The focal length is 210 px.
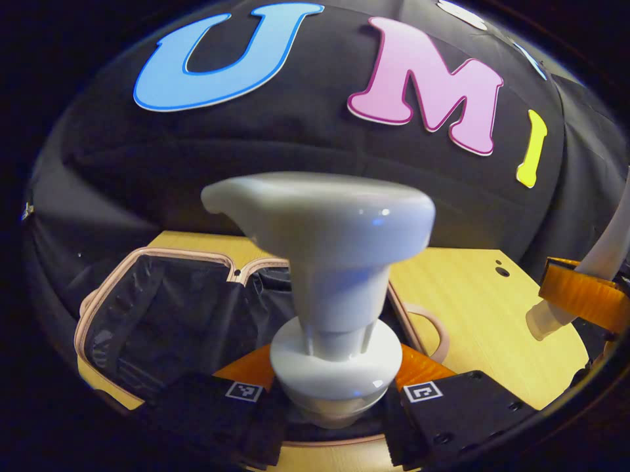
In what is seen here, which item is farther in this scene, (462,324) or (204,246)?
(204,246)

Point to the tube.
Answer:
[605, 255]

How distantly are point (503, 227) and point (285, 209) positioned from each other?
750 millimetres

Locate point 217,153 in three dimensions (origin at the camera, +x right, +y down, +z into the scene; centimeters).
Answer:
(-16.7, -15.5, 30.6)

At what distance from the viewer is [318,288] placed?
5.4 centimetres

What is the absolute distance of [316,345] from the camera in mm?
70

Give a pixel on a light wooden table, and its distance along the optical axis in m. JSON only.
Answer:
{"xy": [480, 307], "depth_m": 0.329}

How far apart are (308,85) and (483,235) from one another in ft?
2.10

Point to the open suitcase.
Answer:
(165,314)

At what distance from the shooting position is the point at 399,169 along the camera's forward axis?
1.164 ft

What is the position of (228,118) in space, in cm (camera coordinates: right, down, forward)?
(-14.1, -20.4, 26.2)

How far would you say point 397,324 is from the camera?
0.807ft

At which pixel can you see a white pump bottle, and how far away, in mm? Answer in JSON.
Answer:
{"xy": [329, 262], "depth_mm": 46}

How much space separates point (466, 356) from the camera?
224 millimetres

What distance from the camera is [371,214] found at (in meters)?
0.04

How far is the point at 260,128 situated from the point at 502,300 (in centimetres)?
65.5

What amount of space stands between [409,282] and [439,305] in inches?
3.39

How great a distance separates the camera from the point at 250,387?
0.212 feet

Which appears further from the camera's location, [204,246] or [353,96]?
[204,246]

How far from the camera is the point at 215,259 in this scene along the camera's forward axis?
34.4 cm

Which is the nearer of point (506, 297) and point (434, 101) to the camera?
point (434, 101)
